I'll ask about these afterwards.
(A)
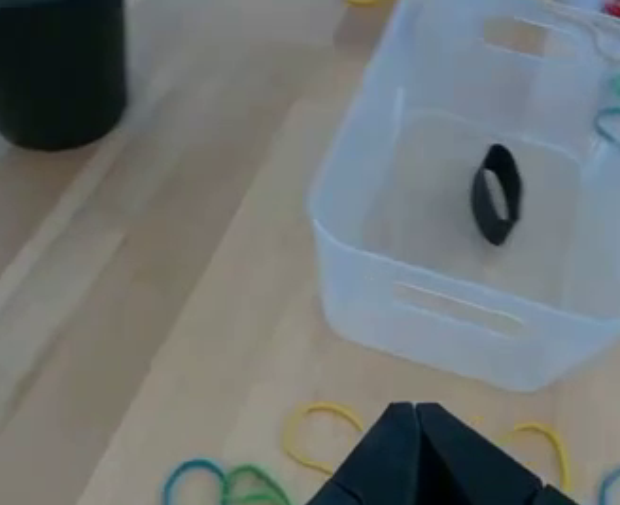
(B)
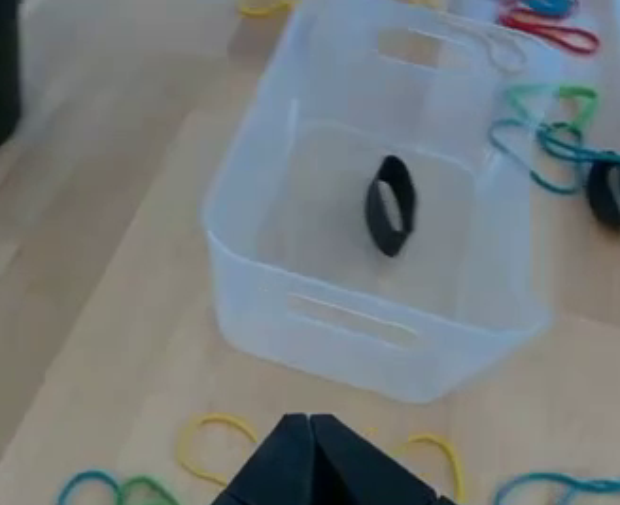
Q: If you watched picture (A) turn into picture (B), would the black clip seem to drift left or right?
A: left
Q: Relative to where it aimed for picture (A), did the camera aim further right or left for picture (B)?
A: right
